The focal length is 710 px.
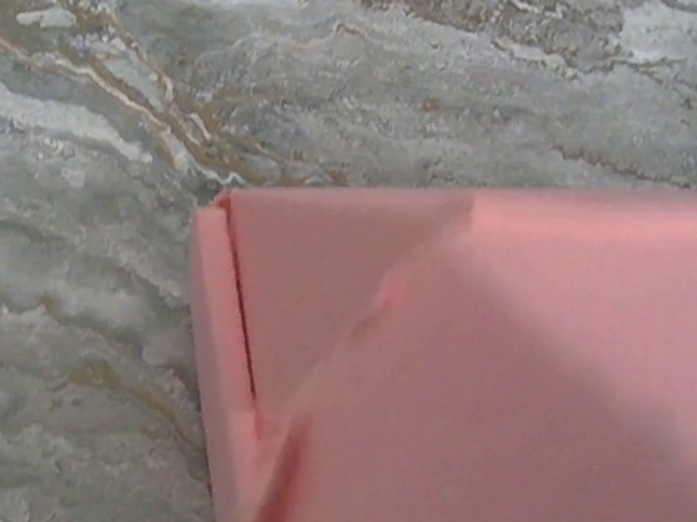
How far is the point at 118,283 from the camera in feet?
0.58

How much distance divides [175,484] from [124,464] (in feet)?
0.04

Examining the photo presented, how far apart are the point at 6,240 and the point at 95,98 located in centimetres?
5.2

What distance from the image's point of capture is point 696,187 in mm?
260

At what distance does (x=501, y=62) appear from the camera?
0.26 meters

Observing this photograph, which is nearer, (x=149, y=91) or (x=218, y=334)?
(x=218, y=334)

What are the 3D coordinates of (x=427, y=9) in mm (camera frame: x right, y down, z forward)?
(28, -91, 265)

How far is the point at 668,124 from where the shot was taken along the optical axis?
0.898ft

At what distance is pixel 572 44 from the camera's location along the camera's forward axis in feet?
0.92

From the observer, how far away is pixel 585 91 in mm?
269

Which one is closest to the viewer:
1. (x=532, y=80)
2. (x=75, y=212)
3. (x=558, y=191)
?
(x=75, y=212)

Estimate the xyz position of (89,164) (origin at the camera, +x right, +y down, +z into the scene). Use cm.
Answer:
(-7.1, -2.6, 19.3)

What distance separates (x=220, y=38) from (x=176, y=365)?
0.367 feet

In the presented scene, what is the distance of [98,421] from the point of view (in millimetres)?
160

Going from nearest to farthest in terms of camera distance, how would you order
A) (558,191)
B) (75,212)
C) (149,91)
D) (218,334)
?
(218,334) < (75,212) < (149,91) < (558,191)

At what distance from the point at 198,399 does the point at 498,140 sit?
135 millimetres

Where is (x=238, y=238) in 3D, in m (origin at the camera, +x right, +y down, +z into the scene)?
(-0.021, -0.004, 0.137)

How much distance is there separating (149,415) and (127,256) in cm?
4.3

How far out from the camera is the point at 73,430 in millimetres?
157

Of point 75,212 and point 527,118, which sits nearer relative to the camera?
point 75,212

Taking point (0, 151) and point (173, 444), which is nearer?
point (173, 444)

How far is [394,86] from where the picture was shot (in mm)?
241

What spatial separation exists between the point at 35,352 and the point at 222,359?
63mm
